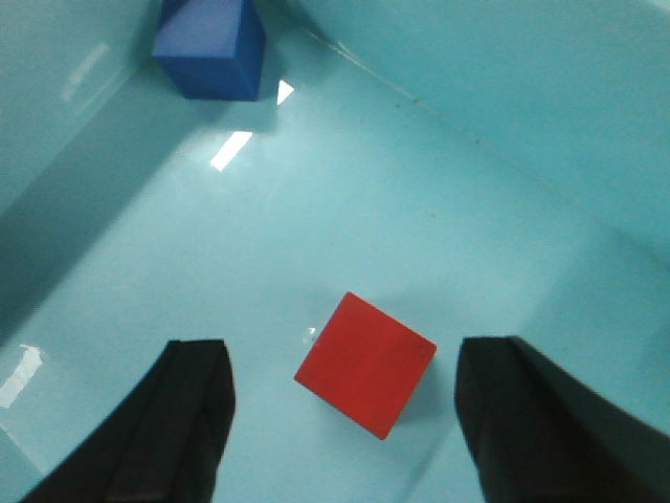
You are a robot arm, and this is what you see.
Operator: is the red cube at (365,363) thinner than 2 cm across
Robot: No.
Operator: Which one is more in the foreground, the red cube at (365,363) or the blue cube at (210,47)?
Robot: The red cube.
